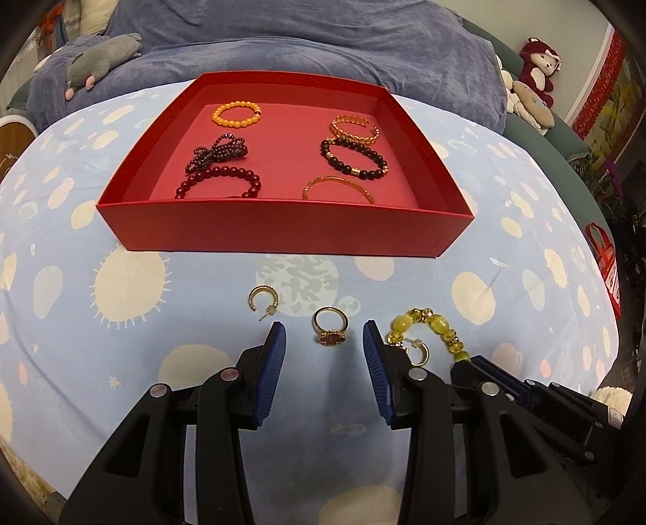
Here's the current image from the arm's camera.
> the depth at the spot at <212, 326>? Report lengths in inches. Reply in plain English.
Relative to the camera, the spot at <212, 326> sits at a depth of 5.0 inches.
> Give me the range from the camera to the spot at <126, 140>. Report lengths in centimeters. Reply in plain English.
The distance from the camera to the spot at <126, 140> is 20.4 centimeters.
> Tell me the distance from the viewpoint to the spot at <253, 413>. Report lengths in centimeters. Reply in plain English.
Measured from the camera, the spot at <253, 413> is 6.4 centimeters away.
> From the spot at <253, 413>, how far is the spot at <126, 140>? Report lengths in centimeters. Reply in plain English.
The Euclidean distance from the spot at <253, 413> to the spot at <126, 140> measures 32.6 centimeters.
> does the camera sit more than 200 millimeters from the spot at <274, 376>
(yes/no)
no
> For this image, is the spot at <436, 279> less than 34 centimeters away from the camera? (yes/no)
yes
